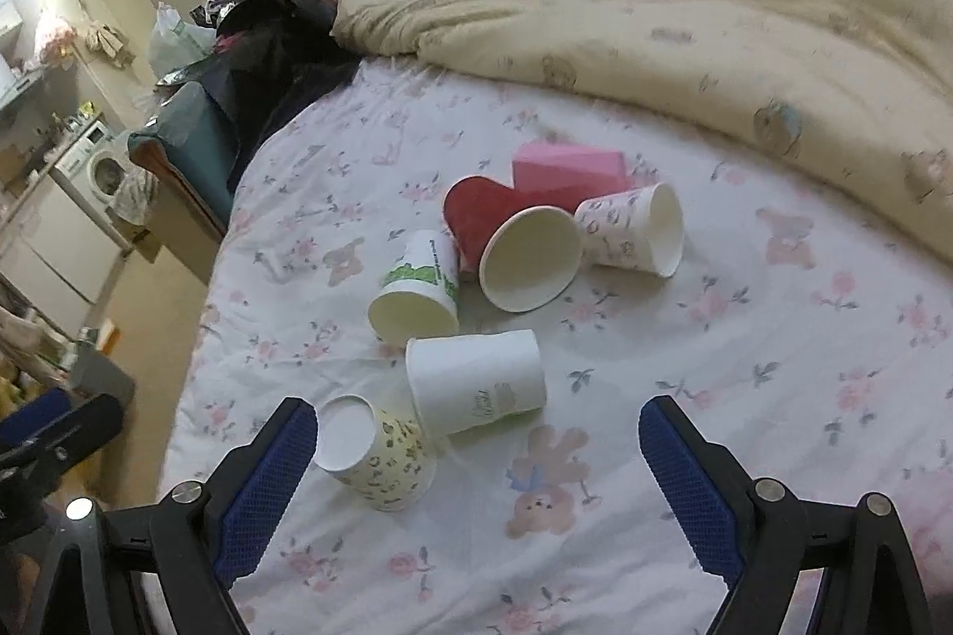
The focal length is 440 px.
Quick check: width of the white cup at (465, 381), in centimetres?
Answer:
Around 5.7 centimetres
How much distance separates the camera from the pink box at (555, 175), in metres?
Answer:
Around 0.365 metres
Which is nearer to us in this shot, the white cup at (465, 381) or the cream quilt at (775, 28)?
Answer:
The white cup
